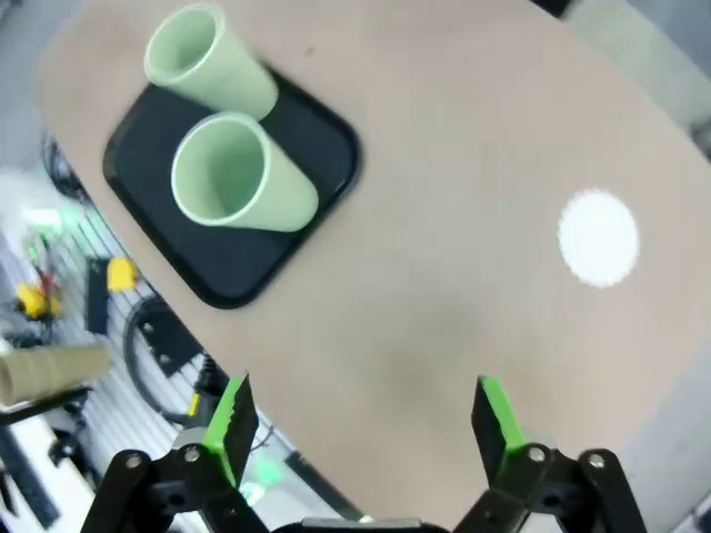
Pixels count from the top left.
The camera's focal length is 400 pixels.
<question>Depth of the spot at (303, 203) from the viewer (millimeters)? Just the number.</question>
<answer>386</answer>
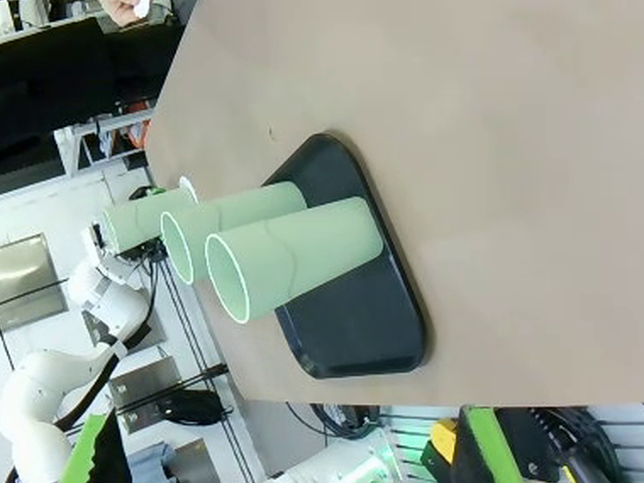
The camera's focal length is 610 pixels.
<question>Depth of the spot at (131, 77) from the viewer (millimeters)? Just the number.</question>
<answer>2537</answer>
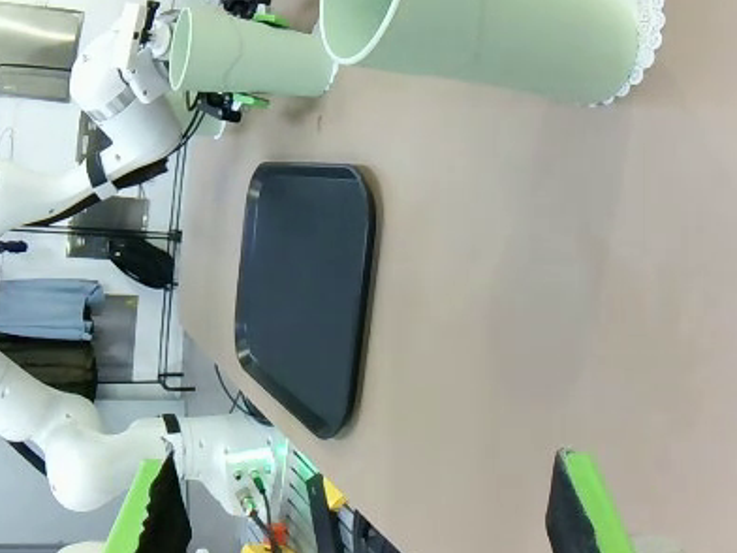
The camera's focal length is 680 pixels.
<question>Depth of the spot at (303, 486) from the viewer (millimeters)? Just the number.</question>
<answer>1034</answer>
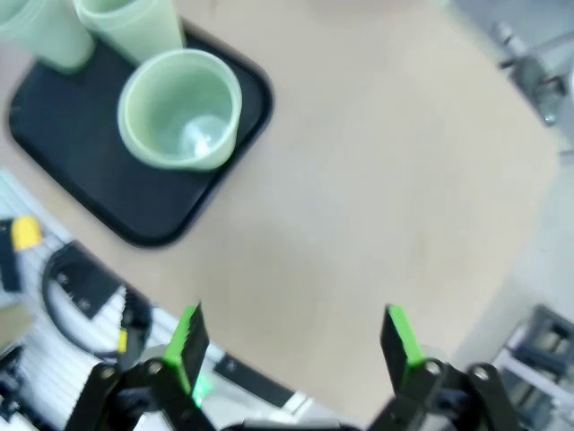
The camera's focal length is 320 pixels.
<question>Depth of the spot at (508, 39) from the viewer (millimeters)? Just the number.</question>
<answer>1339</answer>
